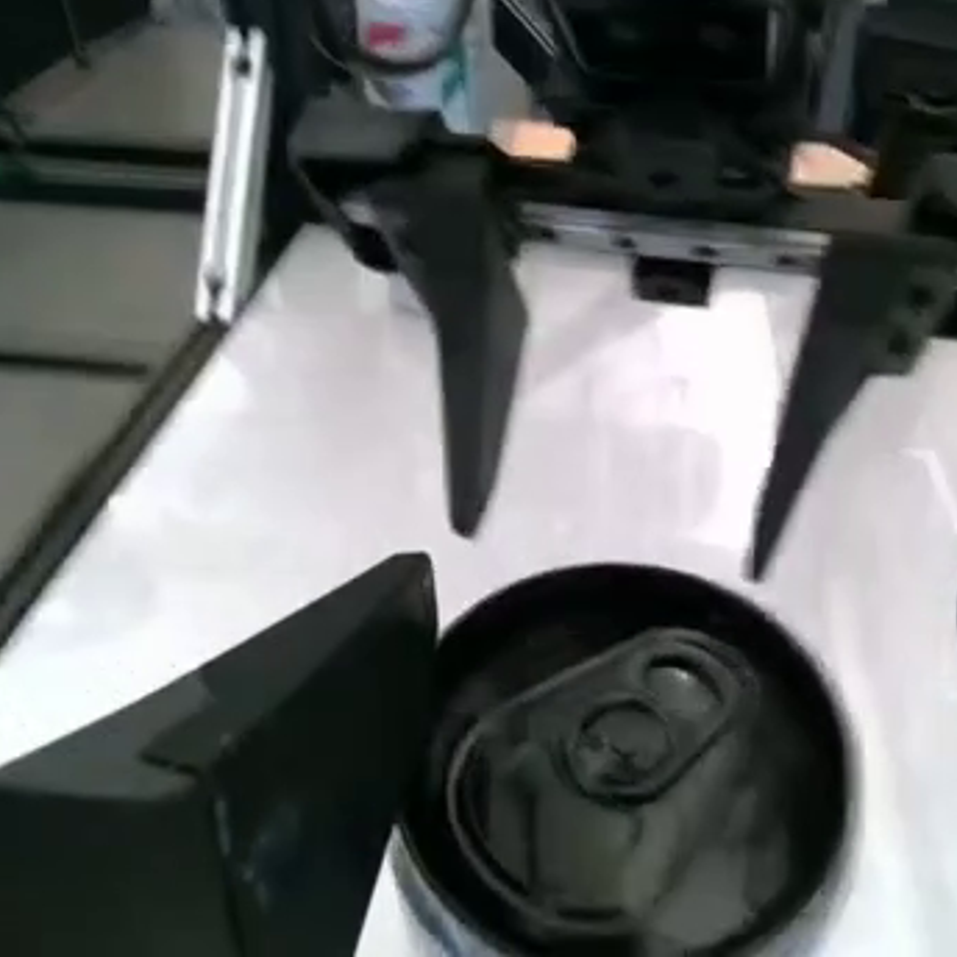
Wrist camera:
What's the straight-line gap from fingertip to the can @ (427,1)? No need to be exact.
I estimate 35 cm.
